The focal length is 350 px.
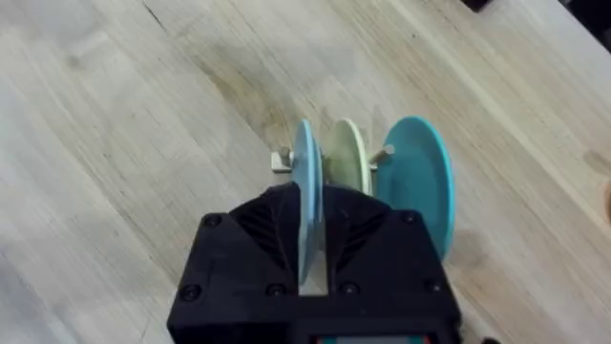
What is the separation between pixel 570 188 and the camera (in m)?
0.33

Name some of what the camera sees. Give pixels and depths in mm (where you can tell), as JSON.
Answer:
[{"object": "teal plate", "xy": [418, 177], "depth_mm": 227}, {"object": "cream plate", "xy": [348, 159], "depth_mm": 219}, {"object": "light blue plate", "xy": [305, 206]}]

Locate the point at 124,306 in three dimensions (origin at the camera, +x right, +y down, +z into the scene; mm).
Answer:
(-158, 119, 297)

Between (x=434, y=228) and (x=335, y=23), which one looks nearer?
(x=434, y=228)

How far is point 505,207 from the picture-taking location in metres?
0.32

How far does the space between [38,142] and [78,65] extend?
0.08 meters

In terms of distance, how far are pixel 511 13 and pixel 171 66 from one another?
0.33 m

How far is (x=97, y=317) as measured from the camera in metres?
0.29

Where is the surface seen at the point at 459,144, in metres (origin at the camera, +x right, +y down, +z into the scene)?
(0.140, -0.021, 0.326)

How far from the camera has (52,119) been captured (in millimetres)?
315

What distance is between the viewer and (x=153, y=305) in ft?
0.98

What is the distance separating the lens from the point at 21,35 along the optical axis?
0.32m

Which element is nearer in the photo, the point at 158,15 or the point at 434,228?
the point at 434,228

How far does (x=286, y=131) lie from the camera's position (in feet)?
1.05

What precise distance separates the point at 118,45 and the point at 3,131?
12.7 centimetres

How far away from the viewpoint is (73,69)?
321 mm

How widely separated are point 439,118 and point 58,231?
35.7cm

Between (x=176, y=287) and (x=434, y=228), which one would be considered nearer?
(x=434, y=228)
